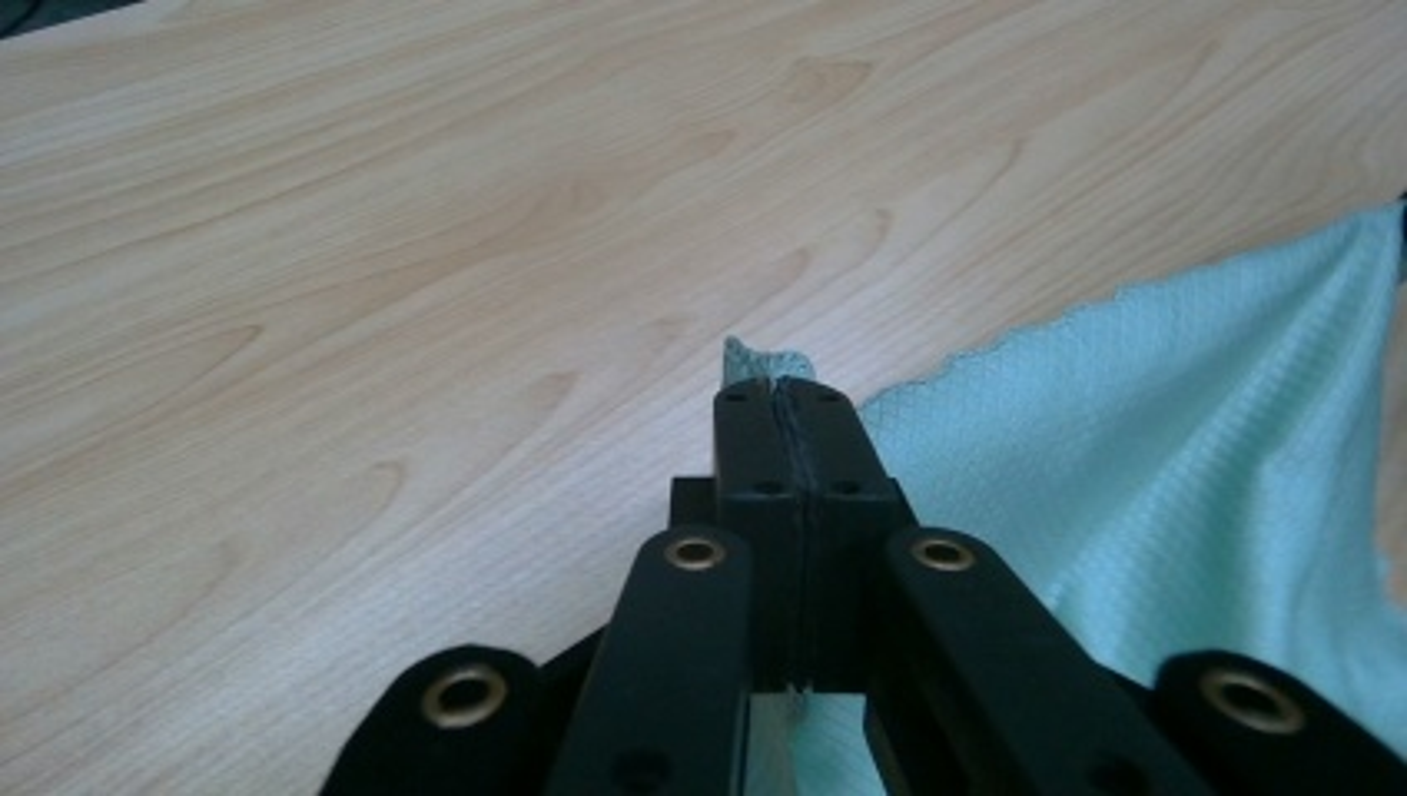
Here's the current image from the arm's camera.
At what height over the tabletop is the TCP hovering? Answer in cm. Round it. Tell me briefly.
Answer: The tips are 7 centimetres up.
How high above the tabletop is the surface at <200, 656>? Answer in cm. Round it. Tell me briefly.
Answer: It's 0 centimetres up.
